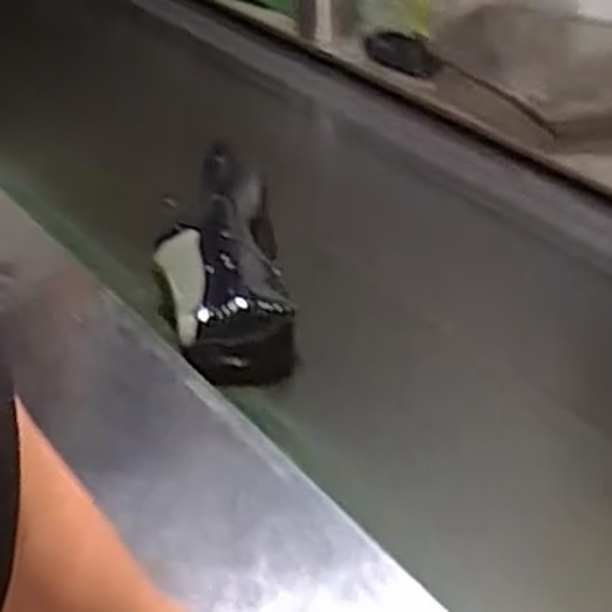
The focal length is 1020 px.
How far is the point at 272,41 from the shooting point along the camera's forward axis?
1346 mm

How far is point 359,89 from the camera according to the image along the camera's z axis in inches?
49.46

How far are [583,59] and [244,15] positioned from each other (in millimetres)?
468

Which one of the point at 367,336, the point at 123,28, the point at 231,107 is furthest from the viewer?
the point at 123,28

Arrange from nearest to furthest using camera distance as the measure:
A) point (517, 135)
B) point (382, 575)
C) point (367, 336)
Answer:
1. point (382, 575)
2. point (367, 336)
3. point (517, 135)

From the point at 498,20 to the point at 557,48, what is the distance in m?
0.075

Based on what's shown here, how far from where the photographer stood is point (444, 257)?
39.96 inches

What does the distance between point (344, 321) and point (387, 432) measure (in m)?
0.145

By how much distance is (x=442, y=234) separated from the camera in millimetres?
1042

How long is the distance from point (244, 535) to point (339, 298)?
12.16 inches

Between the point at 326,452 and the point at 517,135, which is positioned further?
the point at 517,135

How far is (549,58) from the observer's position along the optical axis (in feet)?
3.935

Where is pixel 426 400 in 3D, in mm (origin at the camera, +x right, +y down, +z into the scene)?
(94, 74, 805)

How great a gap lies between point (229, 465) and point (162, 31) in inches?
33.83

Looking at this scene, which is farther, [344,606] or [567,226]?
[567,226]

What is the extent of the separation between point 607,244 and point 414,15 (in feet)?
1.633

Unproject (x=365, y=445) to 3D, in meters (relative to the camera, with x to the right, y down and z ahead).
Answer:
(0.045, 0.105, 0.771)

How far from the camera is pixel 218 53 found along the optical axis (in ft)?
4.359

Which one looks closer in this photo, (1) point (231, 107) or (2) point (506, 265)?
(2) point (506, 265)

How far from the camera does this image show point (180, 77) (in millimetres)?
1338

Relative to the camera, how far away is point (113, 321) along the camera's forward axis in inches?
32.80

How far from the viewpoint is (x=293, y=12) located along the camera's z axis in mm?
1321

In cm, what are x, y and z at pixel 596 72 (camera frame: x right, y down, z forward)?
(33.1, -26.6, 118.2)
